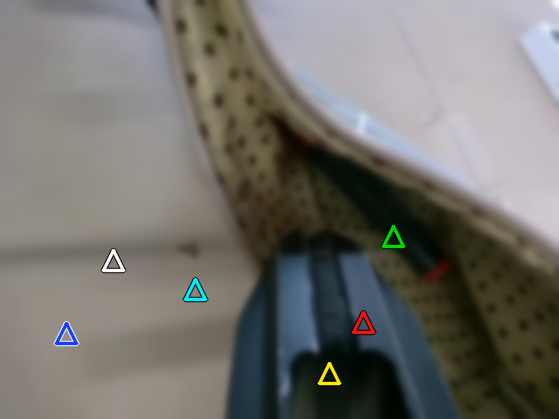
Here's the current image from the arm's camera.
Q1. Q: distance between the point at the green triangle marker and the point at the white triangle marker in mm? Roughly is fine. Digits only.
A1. 109

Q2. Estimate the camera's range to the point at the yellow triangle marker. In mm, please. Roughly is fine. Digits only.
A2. 60

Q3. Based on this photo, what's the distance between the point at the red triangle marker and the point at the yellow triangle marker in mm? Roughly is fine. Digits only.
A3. 11

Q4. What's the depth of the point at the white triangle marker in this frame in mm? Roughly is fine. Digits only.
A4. 134

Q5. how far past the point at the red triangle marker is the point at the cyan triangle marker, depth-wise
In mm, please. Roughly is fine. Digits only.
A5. 78

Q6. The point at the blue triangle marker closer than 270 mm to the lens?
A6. Yes

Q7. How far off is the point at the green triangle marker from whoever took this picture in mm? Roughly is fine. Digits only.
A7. 130

